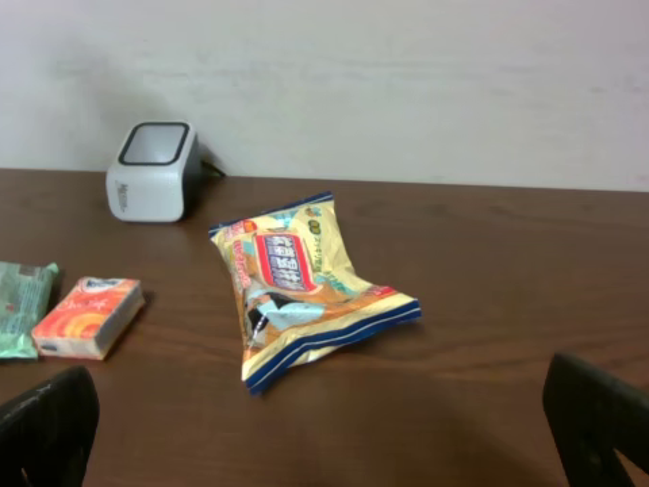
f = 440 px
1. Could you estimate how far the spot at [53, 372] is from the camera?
The camera is 31.0 centimeters from the spot at [53, 372].
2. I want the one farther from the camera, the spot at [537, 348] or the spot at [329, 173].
The spot at [329, 173] sits farther back.
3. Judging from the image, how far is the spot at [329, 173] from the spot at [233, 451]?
41.8 centimeters or so.
